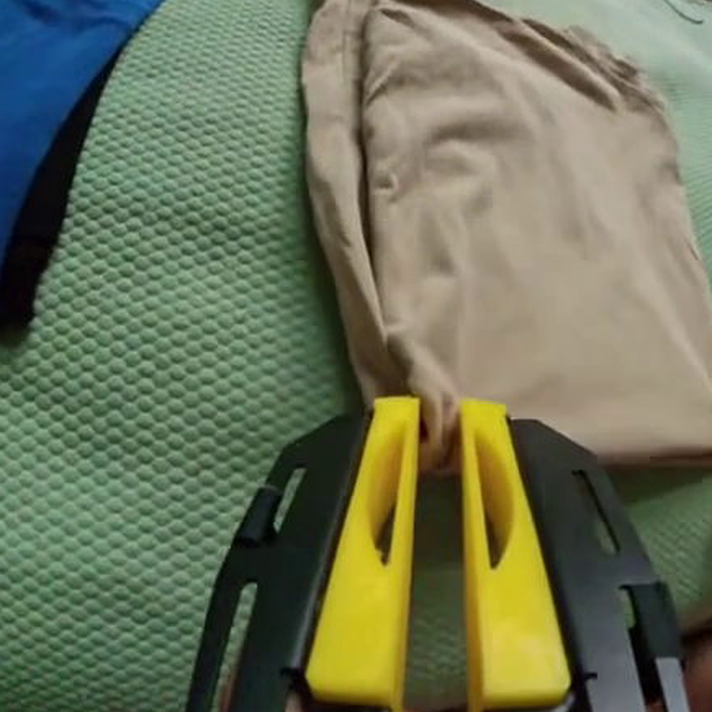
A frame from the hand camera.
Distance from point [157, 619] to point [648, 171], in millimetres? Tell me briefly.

The vector from point [648, 171] to point [157, 619] has a length of 501 millimeters.

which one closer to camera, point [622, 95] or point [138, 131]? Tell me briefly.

Between point [138, 131] and point [622, 95], the nearer to the camera turns out to be point [138, 131].

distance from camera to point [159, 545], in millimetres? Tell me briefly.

Point [159, 545] has a depth from the camera of 206 millimeters.

